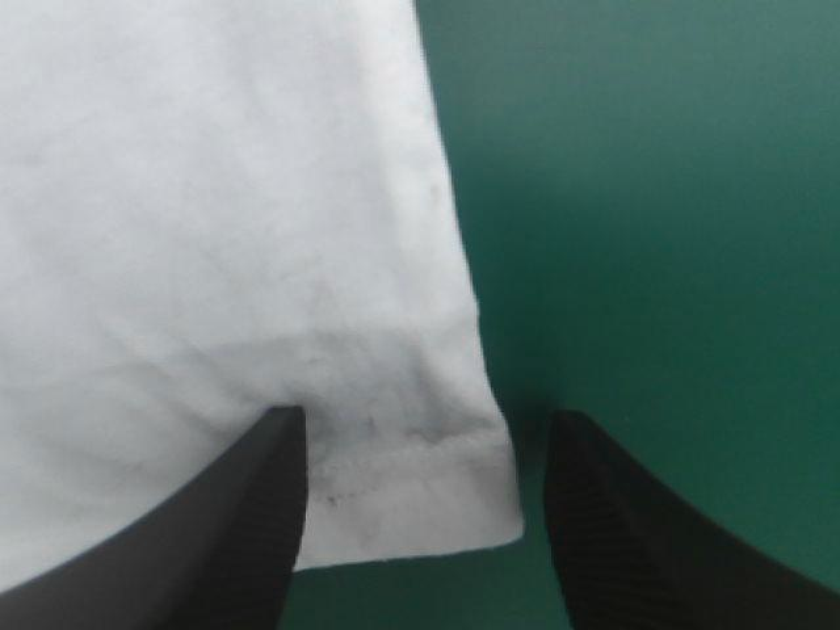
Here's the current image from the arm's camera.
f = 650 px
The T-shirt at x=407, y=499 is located 1 cm from the end effector's fingertips.
